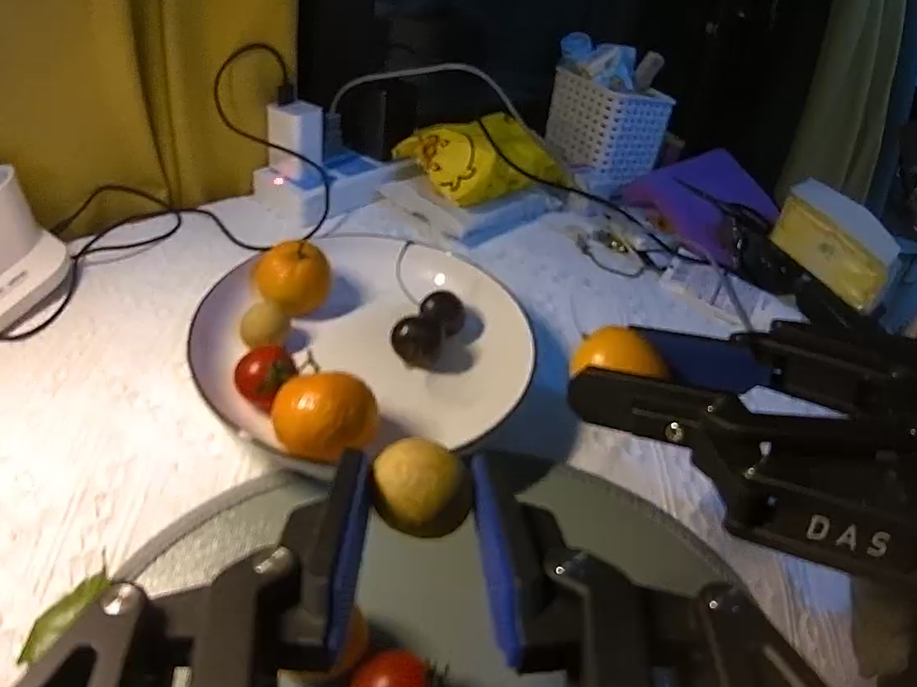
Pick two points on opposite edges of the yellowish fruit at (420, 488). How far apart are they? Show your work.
True span ≈ 2.3 cm
Edge pixels: (420, 438), (420, 536)
Span in the image = 536 - 438 = 98 px
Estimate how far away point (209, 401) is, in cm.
20.1
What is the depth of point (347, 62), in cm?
42.0
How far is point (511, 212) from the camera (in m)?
0.397
